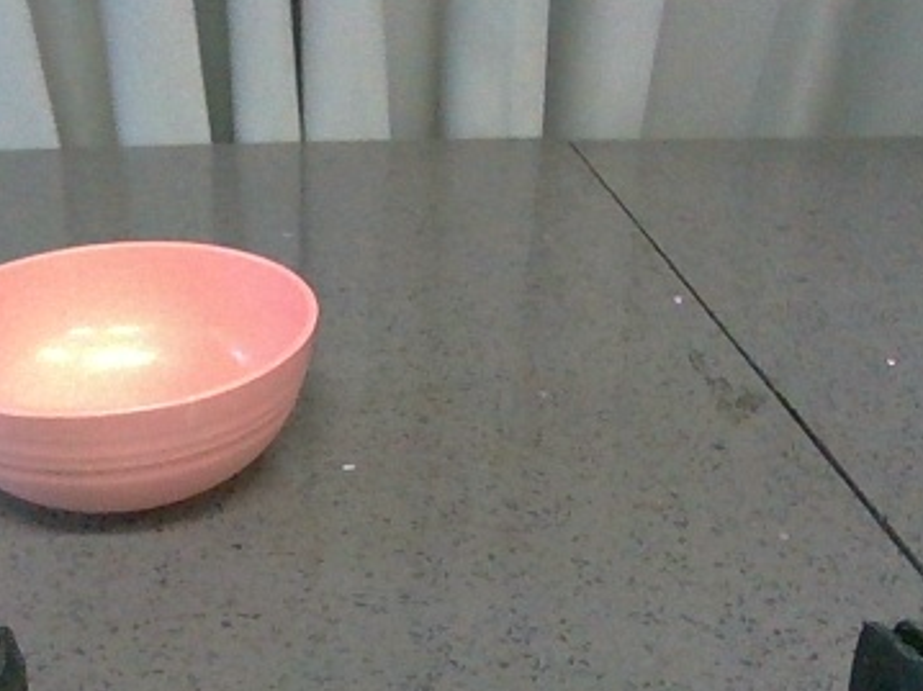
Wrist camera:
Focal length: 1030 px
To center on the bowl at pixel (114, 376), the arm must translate left.
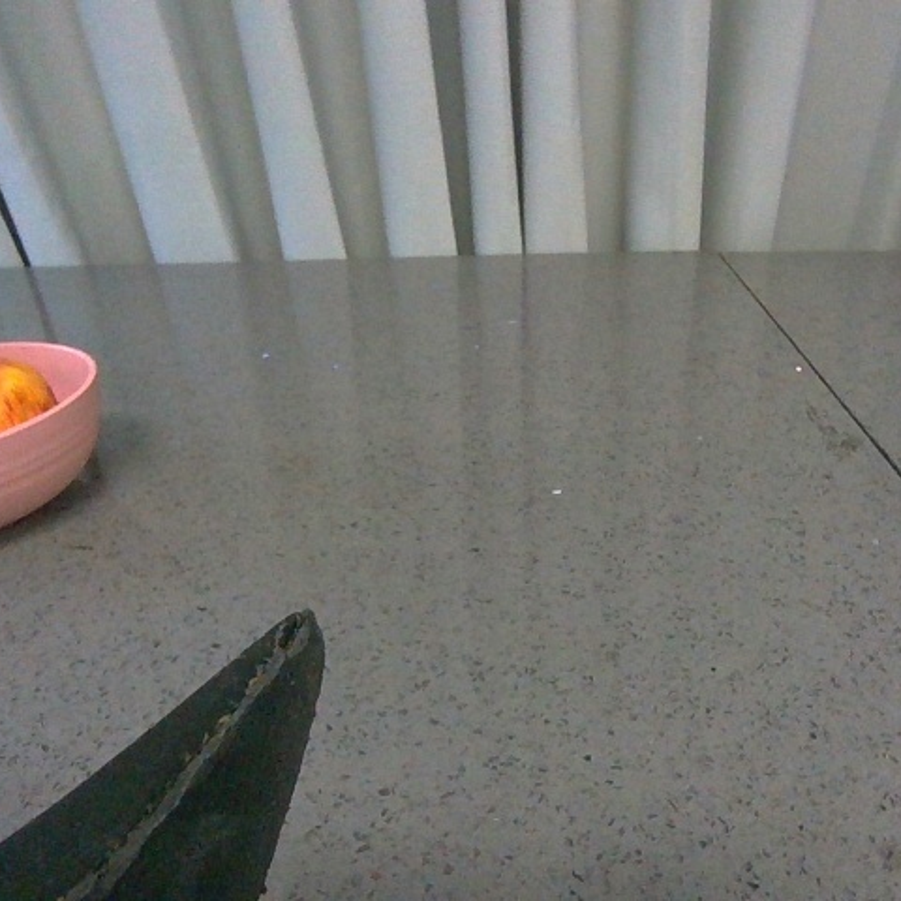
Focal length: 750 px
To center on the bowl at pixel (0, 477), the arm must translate left.
